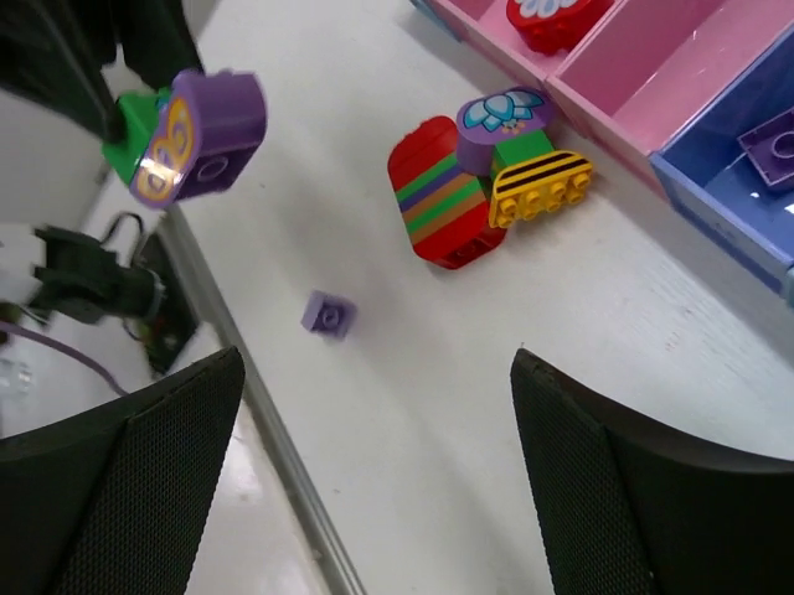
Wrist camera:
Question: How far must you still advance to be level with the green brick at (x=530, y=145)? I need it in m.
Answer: 0.181 m

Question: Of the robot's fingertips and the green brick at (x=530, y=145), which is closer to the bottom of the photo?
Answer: the robot's fingertips

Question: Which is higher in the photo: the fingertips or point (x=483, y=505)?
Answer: the fingertips

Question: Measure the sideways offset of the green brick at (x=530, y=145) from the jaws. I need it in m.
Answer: right by 0.086 m

